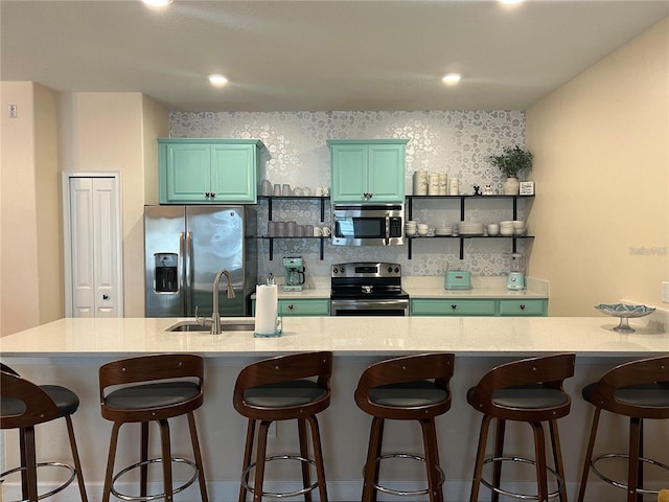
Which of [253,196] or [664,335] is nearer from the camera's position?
[664,335]

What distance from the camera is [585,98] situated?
361cm

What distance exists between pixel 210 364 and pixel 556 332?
1838mm

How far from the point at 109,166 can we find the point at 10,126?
0.78 m

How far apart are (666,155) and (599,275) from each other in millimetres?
1009

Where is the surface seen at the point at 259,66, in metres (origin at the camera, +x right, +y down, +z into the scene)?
(-0.55, -1.35, 3.49)

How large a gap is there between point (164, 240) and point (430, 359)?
9.57 ft

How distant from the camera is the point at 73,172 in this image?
4.27 meters

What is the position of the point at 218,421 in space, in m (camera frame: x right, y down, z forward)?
(-0.60, 0.88, 2.48)

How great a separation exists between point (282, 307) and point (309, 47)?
2238mm

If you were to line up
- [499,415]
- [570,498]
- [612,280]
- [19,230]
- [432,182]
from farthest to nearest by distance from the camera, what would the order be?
[432,182] → [19,230] → [612,280] → [570,498] → [499,415]

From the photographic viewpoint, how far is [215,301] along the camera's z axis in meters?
2.52

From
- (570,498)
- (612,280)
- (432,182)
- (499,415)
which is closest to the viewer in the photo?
(499,415)

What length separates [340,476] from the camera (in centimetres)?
252

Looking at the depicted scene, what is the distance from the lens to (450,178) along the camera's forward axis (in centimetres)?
482

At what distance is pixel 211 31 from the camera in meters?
2.91

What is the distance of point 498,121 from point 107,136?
3723 mm

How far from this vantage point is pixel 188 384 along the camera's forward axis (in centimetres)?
223

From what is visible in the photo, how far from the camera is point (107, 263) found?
14.3 feet

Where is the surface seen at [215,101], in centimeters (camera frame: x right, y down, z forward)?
(-110, -138, 445)

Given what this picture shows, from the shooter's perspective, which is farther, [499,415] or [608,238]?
[608,238]

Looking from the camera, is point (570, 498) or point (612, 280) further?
point (612, 280)

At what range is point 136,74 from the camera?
370 centimetres
